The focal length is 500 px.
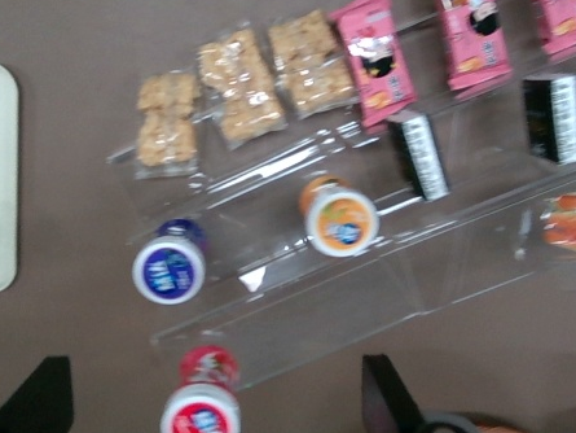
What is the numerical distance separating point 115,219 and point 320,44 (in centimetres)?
30.0

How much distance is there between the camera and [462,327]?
630mm

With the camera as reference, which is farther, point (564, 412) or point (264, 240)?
point (564, 412)

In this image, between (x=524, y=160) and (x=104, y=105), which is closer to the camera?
(x=104, y=105)

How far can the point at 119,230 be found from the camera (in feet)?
1.867

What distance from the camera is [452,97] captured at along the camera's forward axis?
0.558m

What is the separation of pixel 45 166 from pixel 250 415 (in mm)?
392

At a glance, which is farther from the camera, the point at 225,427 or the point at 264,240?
the point at 264,240

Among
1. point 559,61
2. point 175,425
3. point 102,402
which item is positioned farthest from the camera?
point 102,402

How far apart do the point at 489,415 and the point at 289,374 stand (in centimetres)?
26.2

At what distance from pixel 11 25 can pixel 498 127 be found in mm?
550

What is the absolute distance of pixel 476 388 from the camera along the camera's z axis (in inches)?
25.60

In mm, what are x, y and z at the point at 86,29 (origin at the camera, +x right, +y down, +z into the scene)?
(-218, -202, 514)

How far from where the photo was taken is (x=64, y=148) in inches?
21.36

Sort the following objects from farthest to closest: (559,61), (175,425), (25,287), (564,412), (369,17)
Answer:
1. (564,412)
2. (25,287)
3. (559,61)
4. (369,17)
5. (175,425)

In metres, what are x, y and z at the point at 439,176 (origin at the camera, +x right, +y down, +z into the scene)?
(0.128, -0.034, 0.433)

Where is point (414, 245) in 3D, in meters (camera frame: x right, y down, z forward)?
(0.144, 0.033, 0.585)

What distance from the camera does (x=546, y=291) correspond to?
0.625 meters

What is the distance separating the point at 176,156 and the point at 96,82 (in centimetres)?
13.5

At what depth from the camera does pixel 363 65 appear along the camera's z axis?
48.1 centimetres

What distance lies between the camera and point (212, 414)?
14.60 inches

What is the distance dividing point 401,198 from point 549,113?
0.184 meters

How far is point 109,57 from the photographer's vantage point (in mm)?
523
